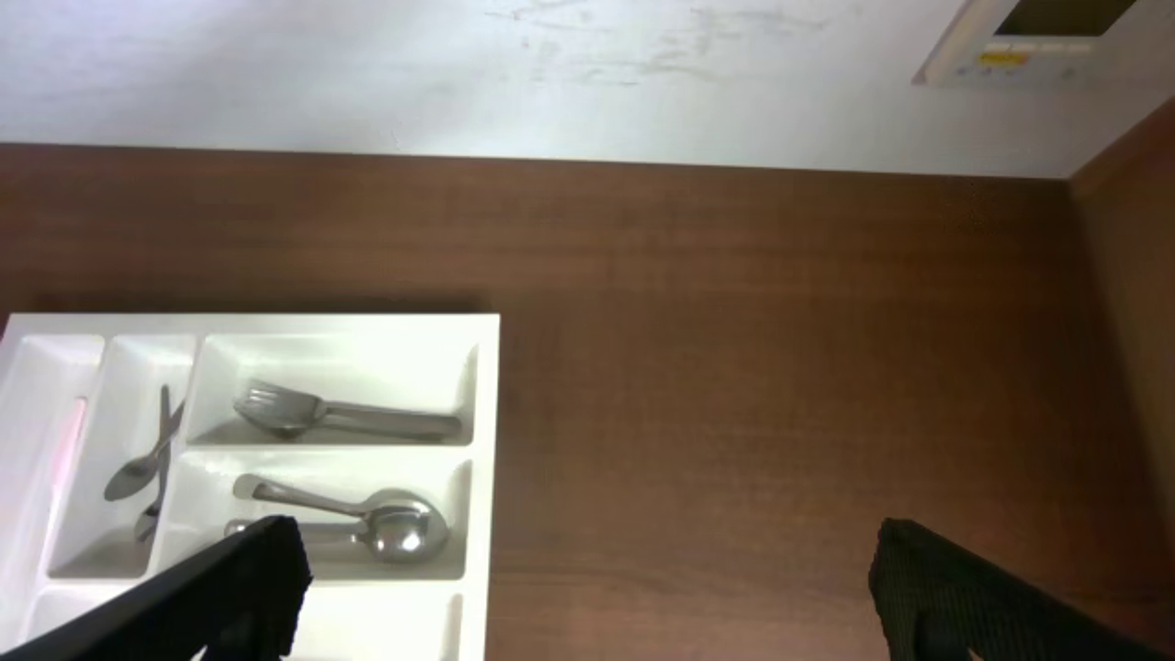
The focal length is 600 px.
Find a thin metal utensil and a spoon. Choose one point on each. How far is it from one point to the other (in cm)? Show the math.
Thin metal utensil: at (283, 410), depth ≈ 53.3 cm
Spoon: at (401, 529), depth ≈ 49.8 cm
Gap in the image plane ≈ 15.0 cm
Depth gap = 53.3 - 49.8 = 3.5 cm
Distance = √(gap in the image plane² + depth gap²) = √(15.0² + 3.5²) = 15.4 cm
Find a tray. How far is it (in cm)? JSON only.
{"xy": [87, 364], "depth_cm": 55.3}
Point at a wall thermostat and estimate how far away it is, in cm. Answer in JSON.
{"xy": [1018, 43], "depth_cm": 46.5}
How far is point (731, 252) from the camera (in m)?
0.607
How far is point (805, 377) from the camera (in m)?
0.559
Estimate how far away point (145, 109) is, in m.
0.595
